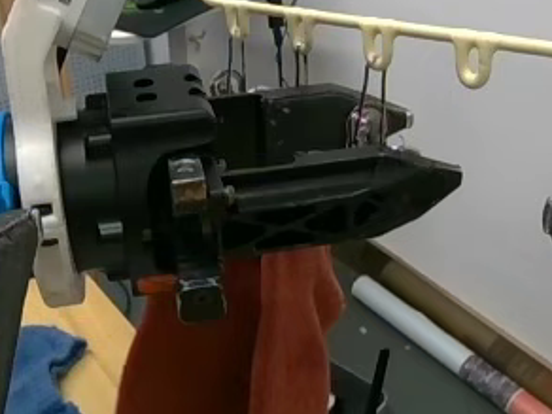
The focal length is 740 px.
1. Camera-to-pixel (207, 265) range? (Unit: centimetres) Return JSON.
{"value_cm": 19.3}
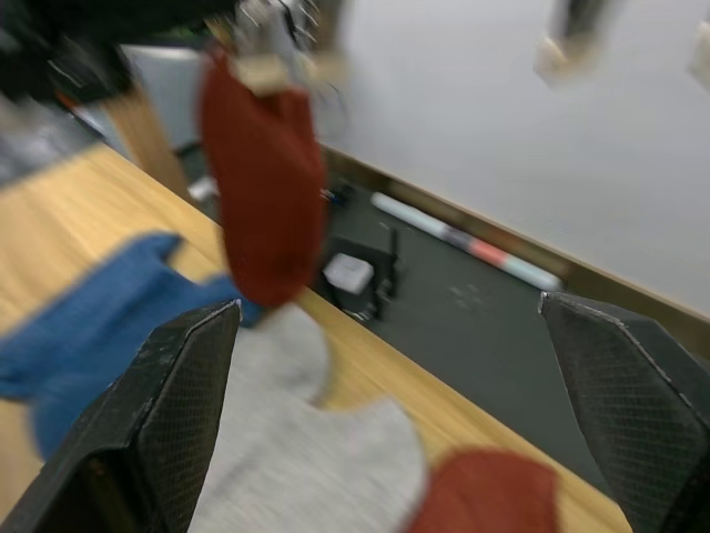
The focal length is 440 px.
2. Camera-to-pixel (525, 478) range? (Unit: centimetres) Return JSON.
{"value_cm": 23.2}
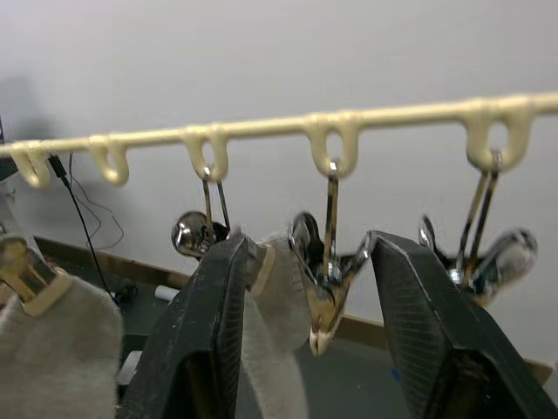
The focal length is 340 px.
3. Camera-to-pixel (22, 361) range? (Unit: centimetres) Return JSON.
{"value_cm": 16.5}
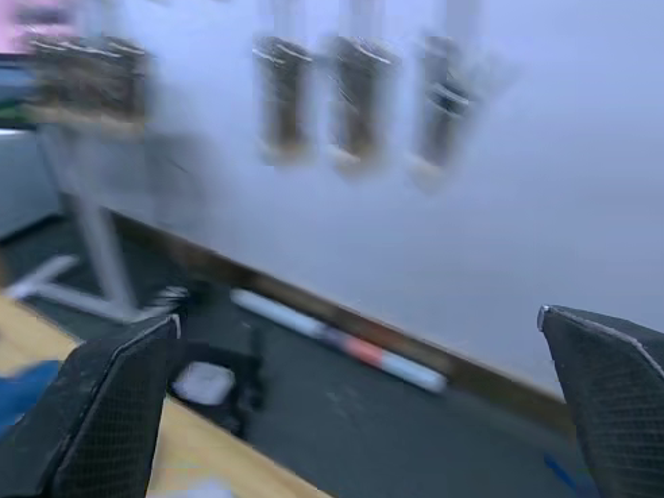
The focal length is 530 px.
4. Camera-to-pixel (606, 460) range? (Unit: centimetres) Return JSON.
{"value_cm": 8.3}
